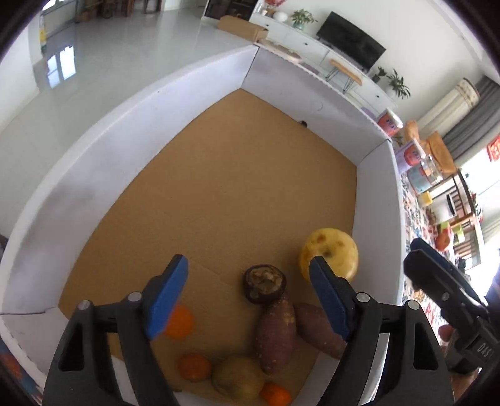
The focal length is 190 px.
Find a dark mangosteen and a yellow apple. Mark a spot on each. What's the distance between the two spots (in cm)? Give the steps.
Dark mangosteen: at (264, 282), depth ≈ 17.4 cm
Yellow apple: at (327, 253), depth ≈ 17.1 cm
Gap across the image ≈ 6.7 cm
Depth gap = 17.4 - 17.1 = 0.3 cm
Total distance = √(gap across the image² + depth gap²) = √(6.7² + 0.3²) = 6.7 cm
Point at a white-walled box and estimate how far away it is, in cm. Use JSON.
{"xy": [131, 149], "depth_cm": 14.9}
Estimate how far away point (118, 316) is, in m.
0.05
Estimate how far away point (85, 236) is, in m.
0.14
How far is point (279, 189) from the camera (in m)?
0.25
